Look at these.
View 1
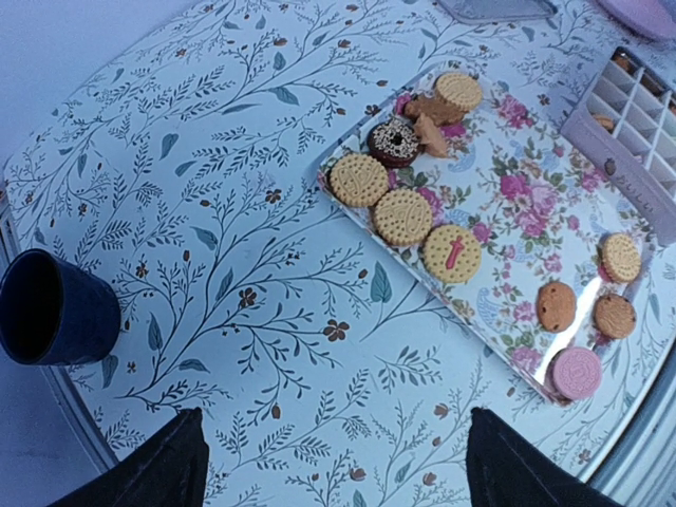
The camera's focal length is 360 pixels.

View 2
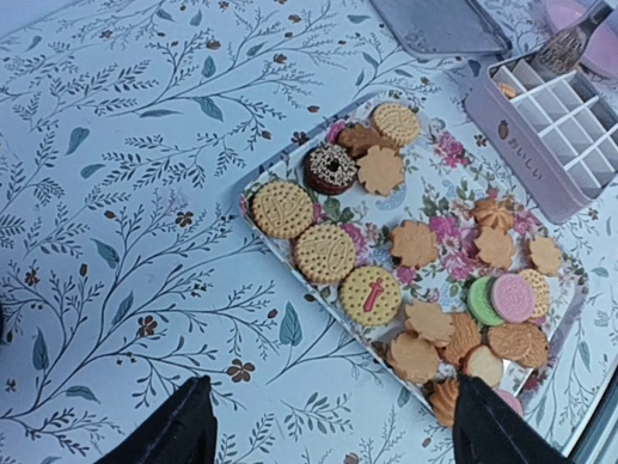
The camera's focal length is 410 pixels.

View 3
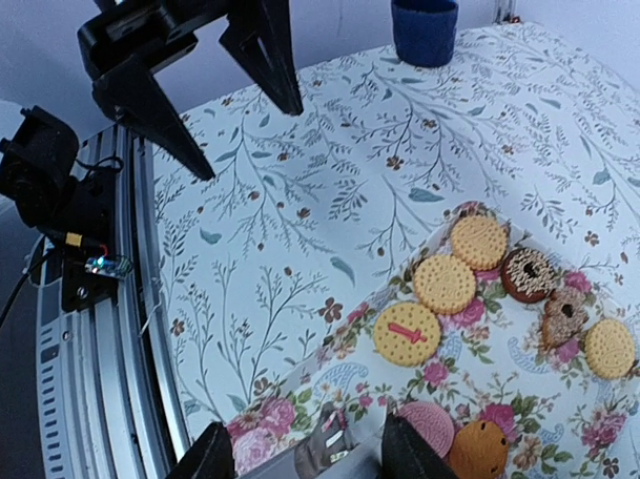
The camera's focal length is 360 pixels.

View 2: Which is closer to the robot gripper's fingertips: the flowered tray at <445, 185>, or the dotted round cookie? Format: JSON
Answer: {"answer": "dotted round cookie"}
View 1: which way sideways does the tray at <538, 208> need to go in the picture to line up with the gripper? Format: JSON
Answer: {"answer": "left"}
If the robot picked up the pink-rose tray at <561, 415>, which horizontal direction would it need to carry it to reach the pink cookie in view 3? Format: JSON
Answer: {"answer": "left"}
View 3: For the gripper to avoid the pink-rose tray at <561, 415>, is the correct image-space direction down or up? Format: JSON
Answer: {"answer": "up"}
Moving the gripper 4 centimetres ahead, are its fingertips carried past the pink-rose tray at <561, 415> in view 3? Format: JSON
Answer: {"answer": false}
